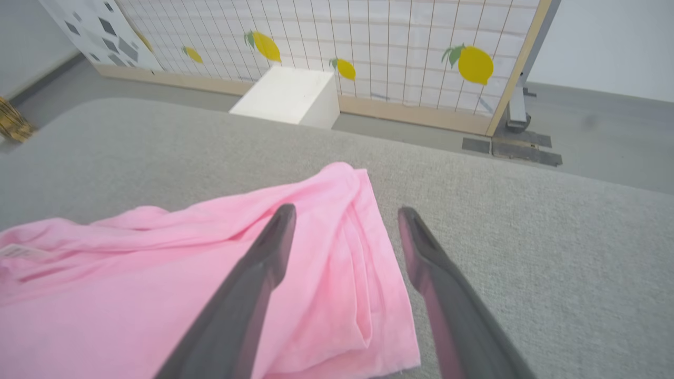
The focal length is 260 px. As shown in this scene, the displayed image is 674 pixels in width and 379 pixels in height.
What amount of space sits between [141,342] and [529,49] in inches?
29.63

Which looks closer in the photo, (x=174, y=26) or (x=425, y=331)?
(x=425, y=331)

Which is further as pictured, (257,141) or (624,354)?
(257,141)

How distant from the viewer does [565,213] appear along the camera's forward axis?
0.673ft

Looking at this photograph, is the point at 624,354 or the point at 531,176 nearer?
the point at 624,354

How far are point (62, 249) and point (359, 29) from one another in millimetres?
681

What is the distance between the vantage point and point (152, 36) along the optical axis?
918mm

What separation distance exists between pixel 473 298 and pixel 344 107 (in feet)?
2.75

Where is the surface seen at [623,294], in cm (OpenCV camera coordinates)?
(18.7, 7.0, 16.2)

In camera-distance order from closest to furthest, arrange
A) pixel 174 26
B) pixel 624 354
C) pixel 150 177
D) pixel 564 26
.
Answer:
pixel 624 354 → pixel 150 177 → pixel 564 26 → pixel 174 26

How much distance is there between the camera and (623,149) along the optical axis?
0.67 meters

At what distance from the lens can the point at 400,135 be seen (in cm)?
78.7

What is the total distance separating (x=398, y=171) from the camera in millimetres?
251

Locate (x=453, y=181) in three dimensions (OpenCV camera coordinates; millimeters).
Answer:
(106, -6, 237)

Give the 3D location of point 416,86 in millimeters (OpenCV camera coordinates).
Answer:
(212, -275, 697)

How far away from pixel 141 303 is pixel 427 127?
0.79m

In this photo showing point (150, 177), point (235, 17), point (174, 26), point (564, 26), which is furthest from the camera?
point (174, 26)

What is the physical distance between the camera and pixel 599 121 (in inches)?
28.84

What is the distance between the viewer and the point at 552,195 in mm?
219

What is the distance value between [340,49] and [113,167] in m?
0.60

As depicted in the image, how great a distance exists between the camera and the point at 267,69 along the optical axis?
85.1 centimetres

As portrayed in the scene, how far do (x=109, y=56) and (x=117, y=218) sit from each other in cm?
135.9

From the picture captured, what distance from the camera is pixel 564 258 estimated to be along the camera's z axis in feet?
0.59
